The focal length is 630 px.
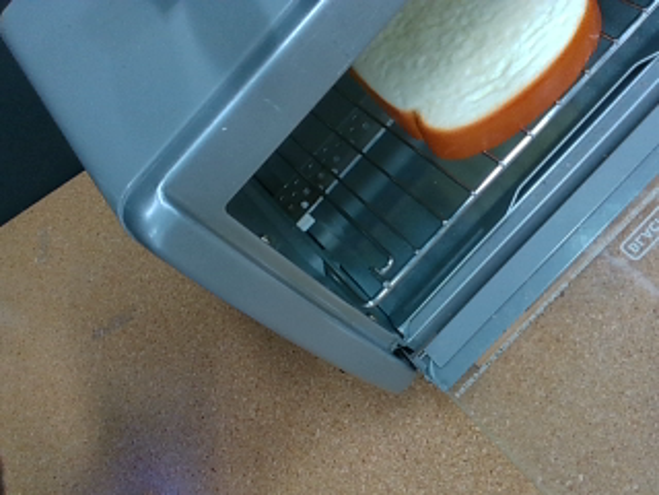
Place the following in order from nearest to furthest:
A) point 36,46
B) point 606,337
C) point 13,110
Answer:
point 36,46
point 606,337
point 13,110

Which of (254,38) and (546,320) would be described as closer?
(254,38)

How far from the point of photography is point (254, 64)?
0.701ft

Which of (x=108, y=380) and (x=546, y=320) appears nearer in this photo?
(x=546, y=320)

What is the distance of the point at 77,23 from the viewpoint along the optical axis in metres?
0.277

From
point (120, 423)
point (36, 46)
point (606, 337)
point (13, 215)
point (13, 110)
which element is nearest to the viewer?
point (36, 46)

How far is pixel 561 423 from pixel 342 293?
15.9 cm

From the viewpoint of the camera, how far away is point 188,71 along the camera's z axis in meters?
0.227

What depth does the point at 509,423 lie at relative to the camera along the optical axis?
368 mm

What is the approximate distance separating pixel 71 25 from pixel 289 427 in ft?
0.944

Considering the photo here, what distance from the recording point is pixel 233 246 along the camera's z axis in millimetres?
233

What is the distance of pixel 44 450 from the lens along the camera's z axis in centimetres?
54.6

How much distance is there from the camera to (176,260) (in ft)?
0.734

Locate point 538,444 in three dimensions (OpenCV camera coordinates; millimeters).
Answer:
(111, 111, 356)

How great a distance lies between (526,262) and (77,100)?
0.224m

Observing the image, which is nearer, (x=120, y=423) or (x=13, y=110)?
(x=120, y=423)

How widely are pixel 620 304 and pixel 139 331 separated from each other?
383 mm

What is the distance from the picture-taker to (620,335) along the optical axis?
357mm

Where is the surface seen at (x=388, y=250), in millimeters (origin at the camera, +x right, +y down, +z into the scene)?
(24, 2, 311)

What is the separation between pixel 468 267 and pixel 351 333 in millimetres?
79

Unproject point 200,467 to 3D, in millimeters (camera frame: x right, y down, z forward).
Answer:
(-102, 161, 463)

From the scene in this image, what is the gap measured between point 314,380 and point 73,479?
0.765ft

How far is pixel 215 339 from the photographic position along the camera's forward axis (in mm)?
501
